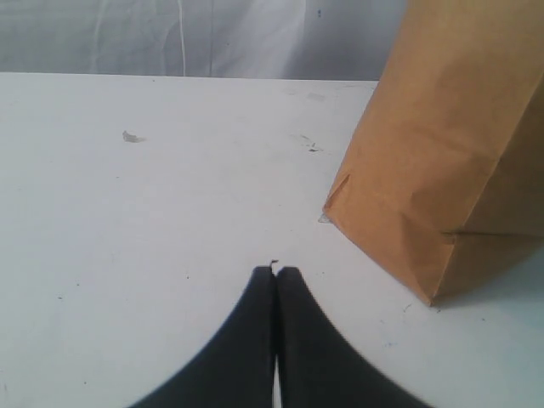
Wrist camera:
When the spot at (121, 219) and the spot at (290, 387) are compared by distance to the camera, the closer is the spot at (290, 387).
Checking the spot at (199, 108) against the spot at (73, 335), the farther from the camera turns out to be the spot at (199, 108).
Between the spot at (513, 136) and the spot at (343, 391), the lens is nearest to the spot at (343, 391).
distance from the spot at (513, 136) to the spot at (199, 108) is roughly forty-five centimetres
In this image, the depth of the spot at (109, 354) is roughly twenty-eight centimetres.
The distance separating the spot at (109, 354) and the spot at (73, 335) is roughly three centimetres.
